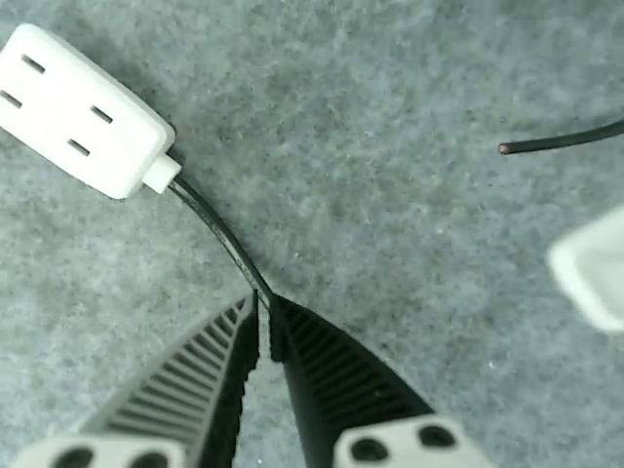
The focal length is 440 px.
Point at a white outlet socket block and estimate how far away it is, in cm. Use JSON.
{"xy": [63, 106], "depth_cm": 12.3}
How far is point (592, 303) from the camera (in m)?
0.14
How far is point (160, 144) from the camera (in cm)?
12.7
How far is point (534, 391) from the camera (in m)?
0.14
